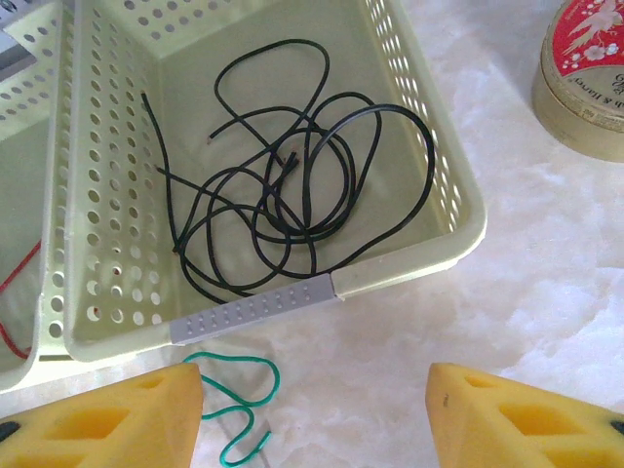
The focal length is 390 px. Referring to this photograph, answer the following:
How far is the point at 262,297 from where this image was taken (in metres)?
0.16

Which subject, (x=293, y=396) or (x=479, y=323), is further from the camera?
(x=293, y=396)

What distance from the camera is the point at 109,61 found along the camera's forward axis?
11.42 inches

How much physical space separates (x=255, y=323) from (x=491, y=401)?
0.368 feet

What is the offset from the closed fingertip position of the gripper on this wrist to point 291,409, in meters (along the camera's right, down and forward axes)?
(-0.013, 0.067, 0.134)

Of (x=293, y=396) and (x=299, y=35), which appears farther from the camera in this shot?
(x=299, y=35)

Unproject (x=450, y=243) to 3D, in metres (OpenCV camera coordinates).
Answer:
(0.052, 0.002, 0.144)

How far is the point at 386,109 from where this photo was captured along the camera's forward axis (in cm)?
18.9

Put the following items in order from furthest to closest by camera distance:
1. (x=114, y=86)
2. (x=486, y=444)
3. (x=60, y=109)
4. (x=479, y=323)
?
(x=114, y=86) > (x=60, y=109) > (x=479, y=323) > (x=486, y=444)

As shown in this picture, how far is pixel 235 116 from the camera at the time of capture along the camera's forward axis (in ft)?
0.95

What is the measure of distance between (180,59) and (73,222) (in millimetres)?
202

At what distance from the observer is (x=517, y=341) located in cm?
19.9

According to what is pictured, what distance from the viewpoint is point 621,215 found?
20.0 centimetres

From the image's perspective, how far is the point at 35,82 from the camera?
1.171 feet

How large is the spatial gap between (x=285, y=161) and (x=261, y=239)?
2.32 inches

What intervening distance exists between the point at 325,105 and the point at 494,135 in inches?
4.49

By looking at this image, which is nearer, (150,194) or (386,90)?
(386,90)

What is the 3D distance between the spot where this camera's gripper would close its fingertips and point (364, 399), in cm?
13.7

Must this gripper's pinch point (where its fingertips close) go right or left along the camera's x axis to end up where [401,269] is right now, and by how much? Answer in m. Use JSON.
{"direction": "right", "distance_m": 0.034}

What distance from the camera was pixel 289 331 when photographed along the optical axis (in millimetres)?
242

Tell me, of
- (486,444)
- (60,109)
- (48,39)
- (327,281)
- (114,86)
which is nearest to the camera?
(486,444)

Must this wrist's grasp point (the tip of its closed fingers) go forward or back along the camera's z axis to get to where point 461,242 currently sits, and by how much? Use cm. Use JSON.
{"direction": "forward", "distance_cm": 4.9}

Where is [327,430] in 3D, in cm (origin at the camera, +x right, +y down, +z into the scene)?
(0.8, 10.9, 21.7)

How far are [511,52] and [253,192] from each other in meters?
0.20

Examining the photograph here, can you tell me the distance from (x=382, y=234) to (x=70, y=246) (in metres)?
0.17

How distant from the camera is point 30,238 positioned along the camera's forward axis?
13.60 inches

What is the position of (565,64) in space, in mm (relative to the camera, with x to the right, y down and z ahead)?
(129, -89, 194)
